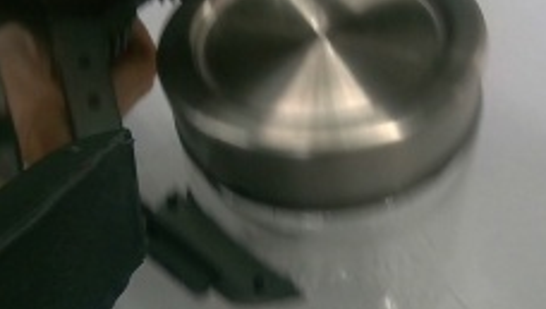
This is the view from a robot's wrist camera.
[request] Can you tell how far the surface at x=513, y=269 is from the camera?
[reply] 24.0 centimeters.
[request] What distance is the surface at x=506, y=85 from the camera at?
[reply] 30.9 centimeters.
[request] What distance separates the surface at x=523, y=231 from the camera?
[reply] 25.0 centimeters.
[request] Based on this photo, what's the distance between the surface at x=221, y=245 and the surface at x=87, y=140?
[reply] 5.8 centimeters.
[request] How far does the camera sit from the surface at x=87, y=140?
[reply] 8.8 centimeters.
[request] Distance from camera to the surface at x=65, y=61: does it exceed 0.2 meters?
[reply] No.
